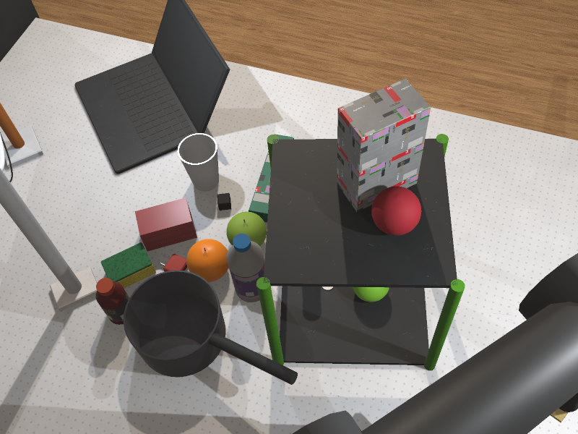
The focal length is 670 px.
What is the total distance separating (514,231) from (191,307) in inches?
25.70

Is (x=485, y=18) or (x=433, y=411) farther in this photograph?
(x=485, y=18)

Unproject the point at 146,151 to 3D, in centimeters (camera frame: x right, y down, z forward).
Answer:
(-31.4, -14.4, 147.3)

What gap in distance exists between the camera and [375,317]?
123.7 centimetres

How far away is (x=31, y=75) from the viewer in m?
1.635

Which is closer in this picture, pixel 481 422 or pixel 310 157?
pixel 481 422

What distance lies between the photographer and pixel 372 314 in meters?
1.242

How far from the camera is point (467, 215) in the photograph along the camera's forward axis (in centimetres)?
135.5

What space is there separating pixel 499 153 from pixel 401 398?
0.585 m

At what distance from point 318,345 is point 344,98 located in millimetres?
607

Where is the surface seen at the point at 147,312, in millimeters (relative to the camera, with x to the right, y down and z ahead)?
(-268, 180, 1268)

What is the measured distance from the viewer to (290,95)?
1555 mm

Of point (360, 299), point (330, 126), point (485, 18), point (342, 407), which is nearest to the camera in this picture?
point (342, 407)

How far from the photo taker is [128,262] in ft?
4.240

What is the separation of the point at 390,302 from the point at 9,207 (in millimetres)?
683

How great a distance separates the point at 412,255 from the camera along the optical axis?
0.952 metres

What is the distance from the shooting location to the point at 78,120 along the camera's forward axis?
1.549 m
